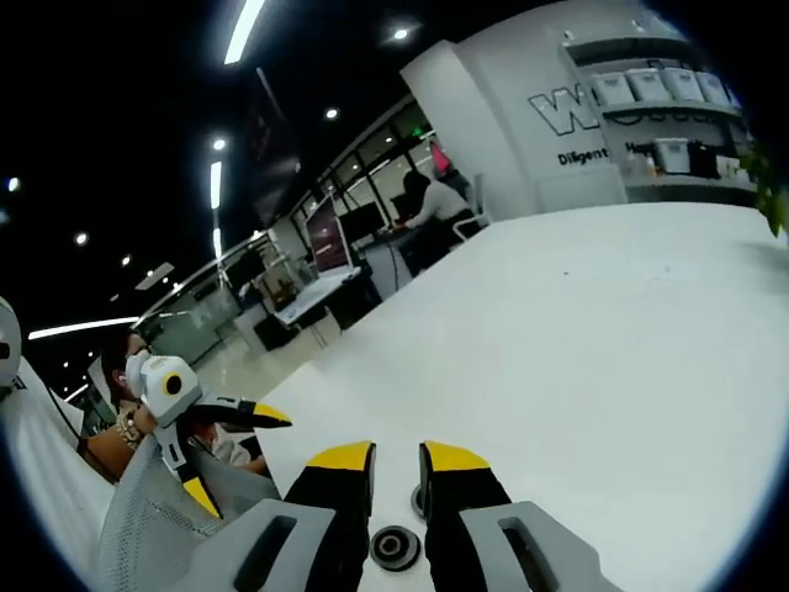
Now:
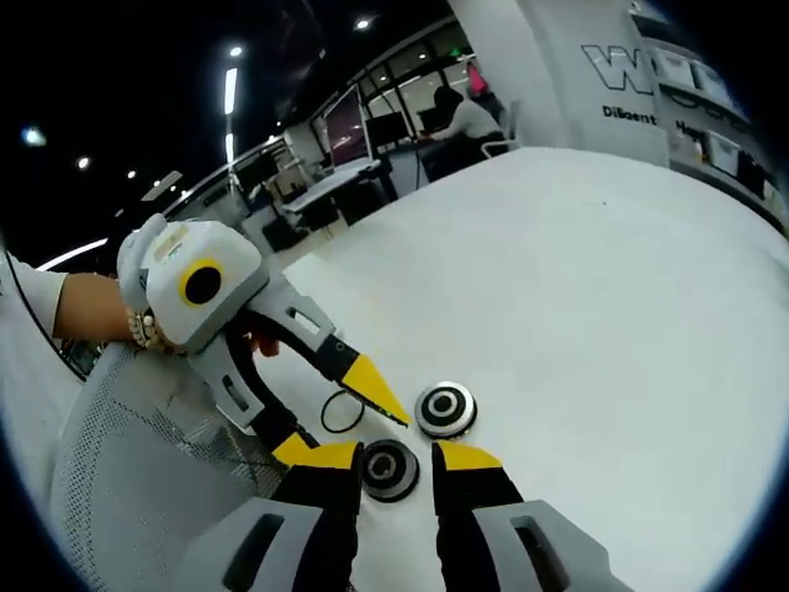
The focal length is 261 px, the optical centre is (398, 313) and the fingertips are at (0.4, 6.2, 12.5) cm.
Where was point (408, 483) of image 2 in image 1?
[411, 557]
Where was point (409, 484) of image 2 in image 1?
[412, 557]
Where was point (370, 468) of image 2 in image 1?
[380, 546]
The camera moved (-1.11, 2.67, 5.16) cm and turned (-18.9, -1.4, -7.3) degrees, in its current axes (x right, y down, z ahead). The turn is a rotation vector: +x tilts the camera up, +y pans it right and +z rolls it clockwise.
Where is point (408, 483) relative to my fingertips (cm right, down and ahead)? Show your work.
Match in image 1: (411, 557)
Lens distortion: too large to triangulate
Estimated depth ≈ 13.4 cm
Right of the camera ≈ 0.6 cm
Down from the camera ≈ 10.3 cm
Offset = (right, down, depth) − fingertips = (0.6, 10.3, 13.4) − (0.4, 6.2, 12.5) = (0.2, 4.1, 0.9) cm
If I closed now, would that point be between the fingertips? no
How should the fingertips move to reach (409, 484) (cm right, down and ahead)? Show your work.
Match in image 1: (412, 557)
Lens distortion: too large to triangulate
Estimated depth ≈ 13.5 cm
Right of the camera ≈ 0.7 cm
Down from the camera ≈ 10.4 cm
Offset = (right, down, depth) − fingertips = (0.7, 10.4, 13.5) − (0.4, 6.2, 12.5) = (0.3, 4.2, 1.0) cm
If I closed now, would that point be between the fingertips? no
